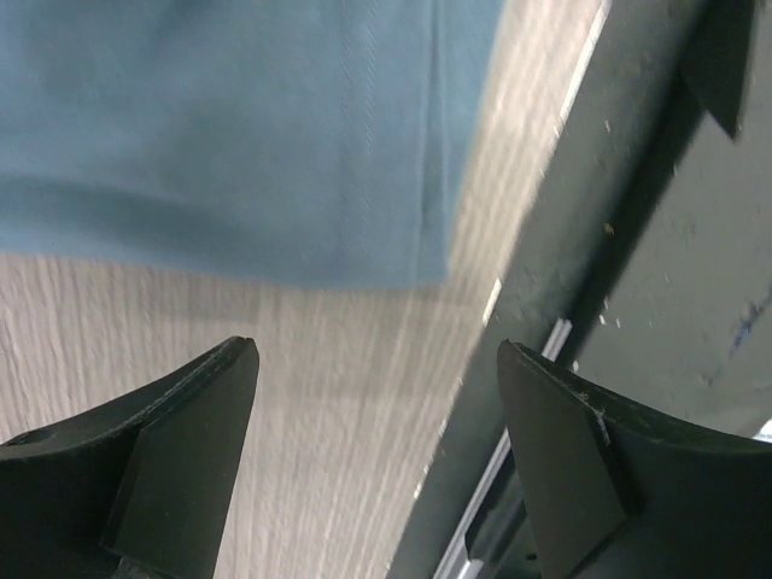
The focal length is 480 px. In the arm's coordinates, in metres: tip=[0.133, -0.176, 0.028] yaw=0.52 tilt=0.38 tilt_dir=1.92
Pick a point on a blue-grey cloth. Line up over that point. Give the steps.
Blue-grey cloth: pixel (280, 141)
Spot straight below the gripper: (373, 318)
Offset right in the picture ≈ -0.025 m
Offset up in the picture ≈ 0.061 m
Picture right, in the arm's axes = (cos(yaw), sin(yaw)) = (cos(0.52), sin(0.52)) = (0.868, 0.497)
Picture up, in the arm's axes = (-sin(yaw), cos(yaw)) = (-0.497, 0.868)
Move = offset right · picture right + offset up · picture up = -0.025 · (0.868, 0.497) + 0.061 · (-0.497, 0.868) = (-0.052, 0.041) m
Goal = tip + move = (0.133, -0.176) + (-0.052, 0.041) = (0.081, -0.135) m
Length of the move = √((-0.052)² + 0.041²) = 0.066 m
Lined up before moving (within 0.02 m)? 0.066 ≥ 0.02, so no
